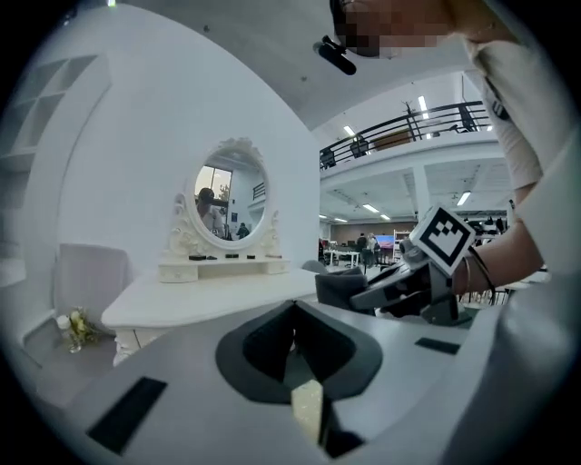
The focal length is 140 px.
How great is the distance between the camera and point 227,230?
0.764 metres

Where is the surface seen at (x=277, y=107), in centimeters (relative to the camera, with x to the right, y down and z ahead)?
(-11.8, -111.6, 98.0)

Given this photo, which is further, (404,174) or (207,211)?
(404,174)

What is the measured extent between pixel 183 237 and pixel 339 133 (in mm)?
5212

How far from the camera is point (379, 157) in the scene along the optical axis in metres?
2.260

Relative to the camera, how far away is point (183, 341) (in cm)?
24.8

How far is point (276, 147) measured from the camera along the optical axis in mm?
957

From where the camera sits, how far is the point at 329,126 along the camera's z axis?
380.7cm

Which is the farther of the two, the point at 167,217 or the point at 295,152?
the point at 295,152

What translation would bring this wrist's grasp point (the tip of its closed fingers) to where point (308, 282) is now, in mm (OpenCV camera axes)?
(82, 209, 562)

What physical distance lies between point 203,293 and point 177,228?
370mm

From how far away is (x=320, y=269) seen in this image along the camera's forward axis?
48.20 inches

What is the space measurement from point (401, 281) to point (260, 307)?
16.32 inches

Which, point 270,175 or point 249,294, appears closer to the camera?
point 249,294

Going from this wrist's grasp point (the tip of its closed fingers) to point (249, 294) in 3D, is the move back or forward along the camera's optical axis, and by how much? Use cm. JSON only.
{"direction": "forward", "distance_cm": 36.6}

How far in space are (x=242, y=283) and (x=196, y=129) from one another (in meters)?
0.901

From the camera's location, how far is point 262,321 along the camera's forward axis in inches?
3.02

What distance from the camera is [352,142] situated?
299.0 centimetres

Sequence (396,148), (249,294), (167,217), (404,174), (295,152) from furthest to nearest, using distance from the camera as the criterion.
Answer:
1. (404,174)
2. (396,148)
3. (295,152)
4. (167,217)
5. (249,294)

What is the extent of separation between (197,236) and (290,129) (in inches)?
45.64

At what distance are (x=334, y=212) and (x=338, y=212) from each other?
146 millimetres

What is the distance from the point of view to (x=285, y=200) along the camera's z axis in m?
1.001

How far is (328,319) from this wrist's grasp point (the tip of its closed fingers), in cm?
3.7

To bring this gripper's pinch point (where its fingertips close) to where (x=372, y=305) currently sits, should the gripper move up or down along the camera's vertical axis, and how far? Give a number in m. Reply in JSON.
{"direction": "down", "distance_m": 0.051}

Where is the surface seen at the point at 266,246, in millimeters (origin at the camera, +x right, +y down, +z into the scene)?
(-158, 99, 886)

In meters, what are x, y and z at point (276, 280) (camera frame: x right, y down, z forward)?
(-0.073, 0.252, 0.684)

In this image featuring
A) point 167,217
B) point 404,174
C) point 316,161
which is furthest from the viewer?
point 404,174
